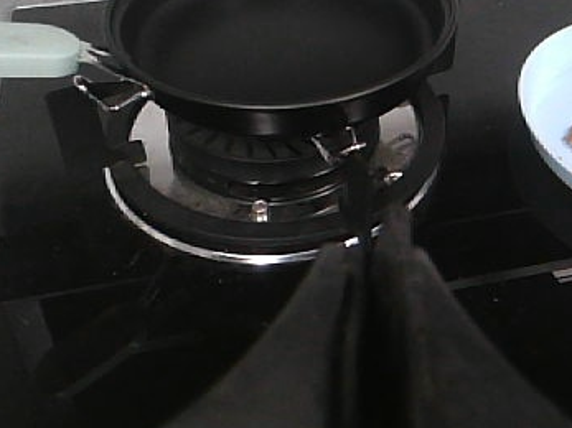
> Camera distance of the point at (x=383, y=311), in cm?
10.8 cm.
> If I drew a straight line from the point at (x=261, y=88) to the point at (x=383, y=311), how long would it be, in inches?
10.6 in.
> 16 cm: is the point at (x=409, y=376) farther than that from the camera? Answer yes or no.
No.
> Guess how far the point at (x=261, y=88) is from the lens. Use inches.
14.5 in.
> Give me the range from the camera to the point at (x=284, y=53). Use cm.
39.0 cm.
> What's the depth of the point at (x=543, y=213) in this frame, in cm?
39.4 cm.
